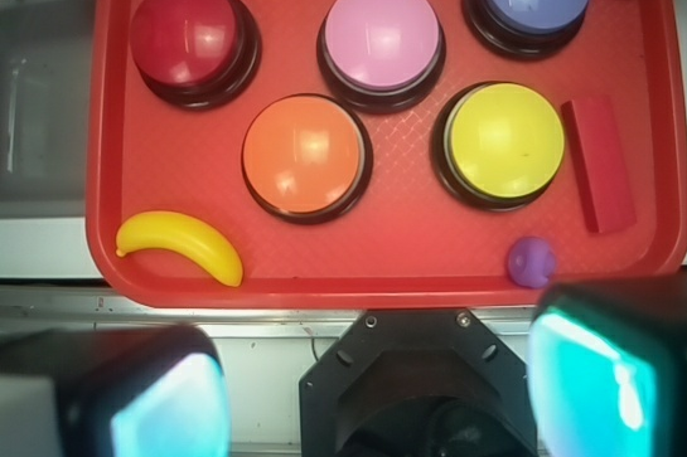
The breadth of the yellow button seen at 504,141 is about 7.3 cm.
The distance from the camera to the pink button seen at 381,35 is 25.6 cm.
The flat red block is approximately 3.4 cm in width.
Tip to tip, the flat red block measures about 9.1 cm.
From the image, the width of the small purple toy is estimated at 3.0 cm.
